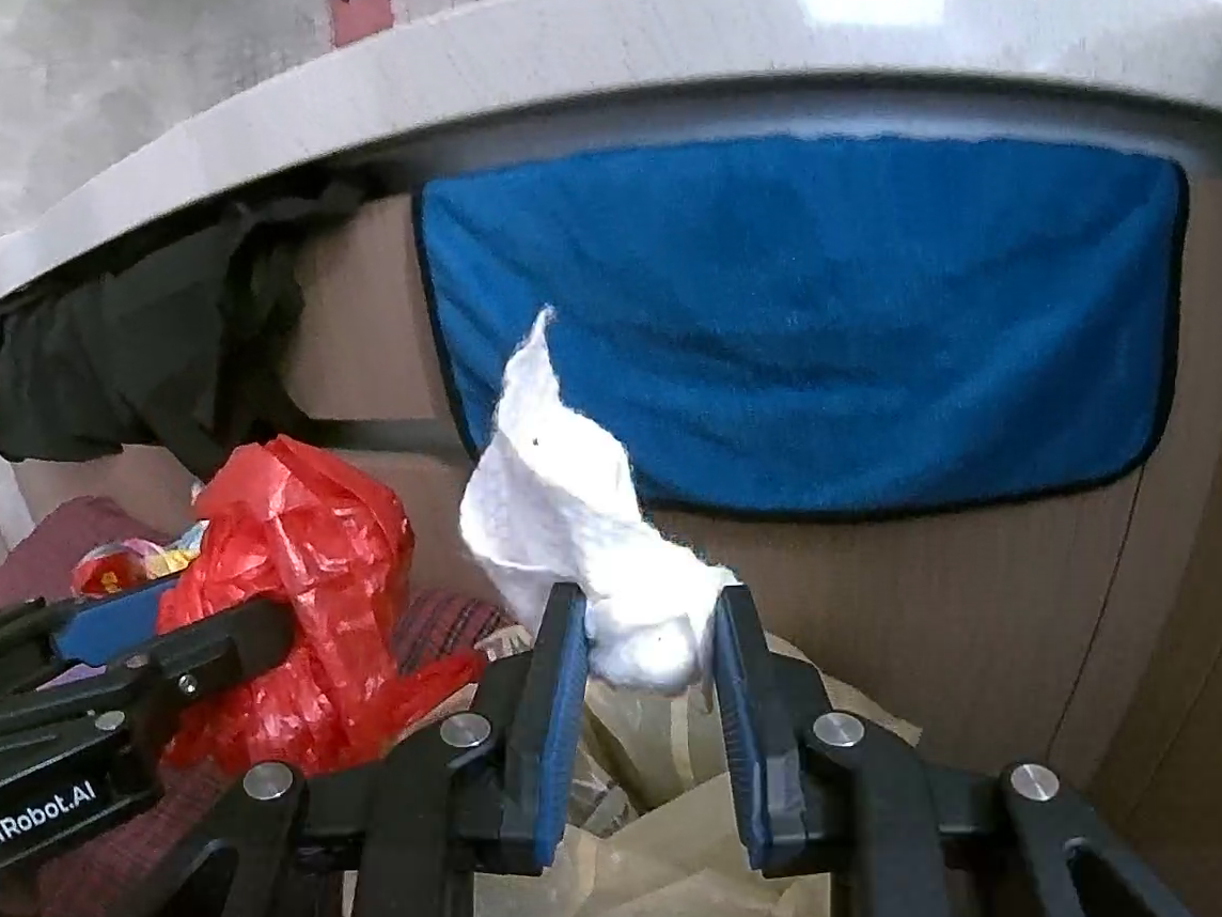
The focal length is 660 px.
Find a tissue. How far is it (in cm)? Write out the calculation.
Pixel: (549, 509)
Edge pixels: (495, 409), (686, 687)
Apparent size = √((686 - 495)² + (687 - 409)²) = 337 px
Actual size ≈ 6.4 cm
Distance = focal length × actual size / apparent size = 660 × 6.4 / 337 = 12.5 cm
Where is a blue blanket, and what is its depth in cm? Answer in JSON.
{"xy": [793, 325], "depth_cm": 27.1}
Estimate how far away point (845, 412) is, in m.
0.280
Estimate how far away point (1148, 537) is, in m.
0.271
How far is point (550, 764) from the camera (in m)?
0.076
